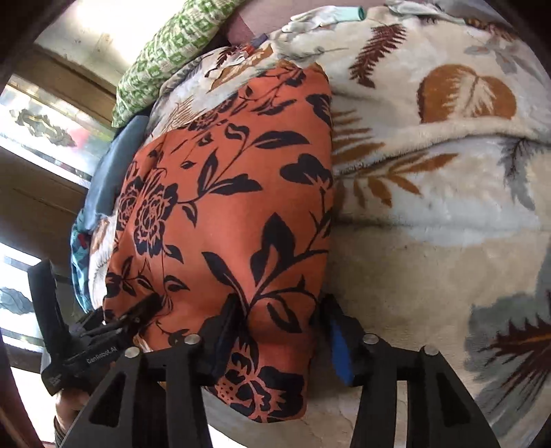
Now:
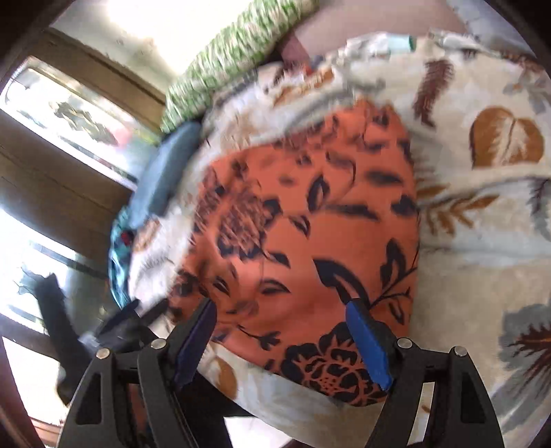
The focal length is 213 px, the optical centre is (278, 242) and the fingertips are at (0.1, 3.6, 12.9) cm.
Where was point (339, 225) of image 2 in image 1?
[219, 206]
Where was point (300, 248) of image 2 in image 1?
[189, 238]
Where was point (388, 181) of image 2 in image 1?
[284, 143]
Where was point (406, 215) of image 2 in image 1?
[304, 182]
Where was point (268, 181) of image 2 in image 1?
[173, 165]
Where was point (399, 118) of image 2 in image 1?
[328, 79]
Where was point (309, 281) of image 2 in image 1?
[201, 275]
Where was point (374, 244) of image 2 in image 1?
[249, 226]
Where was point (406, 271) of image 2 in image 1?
[294, 257]
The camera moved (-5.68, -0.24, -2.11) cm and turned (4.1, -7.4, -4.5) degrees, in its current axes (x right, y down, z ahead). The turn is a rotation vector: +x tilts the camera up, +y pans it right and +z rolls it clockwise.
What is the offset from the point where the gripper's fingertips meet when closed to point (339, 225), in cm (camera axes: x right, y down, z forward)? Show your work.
In image 1: (219, 206)
Lens distortion: small
With the camera's turn undone = (219, 206) rotated by (-4.1, 7.4, 4.5) degrees = (250, 219)
Shift in x = 250 − 339 = -89 px
Pixels from centre = 250 − 278 = -28 px
Depth = (focal length × move right − pixels from centre × move ahead) ÷ shift = (213 × (-5.68) − (-28) × (-2.11)) ÷ (-89) = (-1209.84 − 59.08) ÷ (-89) = -1268.92 ÷ (-89) = 14.3 cm
Right of the camera = (x − centre x) × depth ÷ focal length = (339 − 278) × 14.3 ÷ 213 = 4.1 cm
Down from the camera = (y − centre y) × depth ÷ focal length = (225 − 242) × 14.3 ÷ 213 = -1.1 cm
From the fingertips = (right, down, depth) − fingertips = (4.1, -1.1, 14.3) − (0.1, 3.6, 12.9) = (4.0, -4.7, 1.4) cm
Is that point where the fingertips would close? no
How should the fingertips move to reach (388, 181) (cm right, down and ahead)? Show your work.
In image 1: (284, 143)
Lens distortion: too large to triangulate
Estimated depth ≈ 13.8 cm
Right of the camera ≈ 8.2 cm
Down from the camera ≈ -4.6 cm
From the fingertips = (right, down, depth) − fingertips = (8.2, -4.6, 13.8) − (0.1, 3.6, 12.9) = (8.1, -8.2, 0.9) cm
Is that point where the fingertips would close? no
